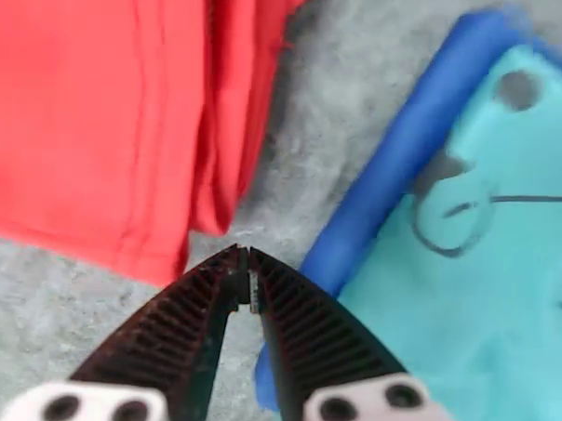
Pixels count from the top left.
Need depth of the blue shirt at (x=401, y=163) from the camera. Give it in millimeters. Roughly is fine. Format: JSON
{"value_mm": 130}
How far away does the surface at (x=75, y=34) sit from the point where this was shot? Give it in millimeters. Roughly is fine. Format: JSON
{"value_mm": 116}
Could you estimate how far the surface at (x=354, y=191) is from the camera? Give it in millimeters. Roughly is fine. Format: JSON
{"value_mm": 142}
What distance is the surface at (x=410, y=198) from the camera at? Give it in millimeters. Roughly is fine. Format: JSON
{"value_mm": 121}
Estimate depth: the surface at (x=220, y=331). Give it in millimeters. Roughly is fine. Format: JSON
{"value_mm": 108}
